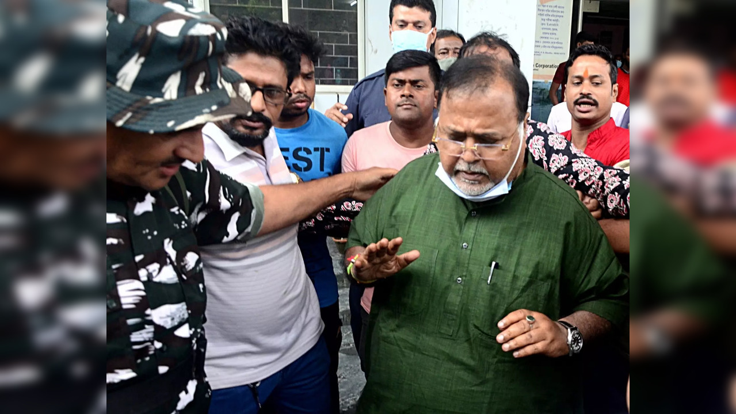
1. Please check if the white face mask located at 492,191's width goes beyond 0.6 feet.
no
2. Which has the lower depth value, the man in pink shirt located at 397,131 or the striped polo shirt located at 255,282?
The man in pink shirt located at 397,131 and the striped polo shirt located at 255,282 differ in depth, and the closer of them is the striped polo shirt.
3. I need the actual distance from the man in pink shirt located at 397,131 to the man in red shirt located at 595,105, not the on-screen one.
Between the man in pink shirt located at 397,131 and the man in red shirt located at 595,105, the distance is 1.8 feet.
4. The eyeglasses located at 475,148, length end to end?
The overall length of the eyeglasses located at 475,148 works out to 0.5 feet.
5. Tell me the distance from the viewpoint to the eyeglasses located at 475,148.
From the lens, the eyeglasses located at 475,148 is about 3.9 feet away.
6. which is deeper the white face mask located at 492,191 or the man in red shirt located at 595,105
Of the white face mask located at 492,191 and the man in red shirt located at 595,105, the one farther from the camera is the man in red shirt.
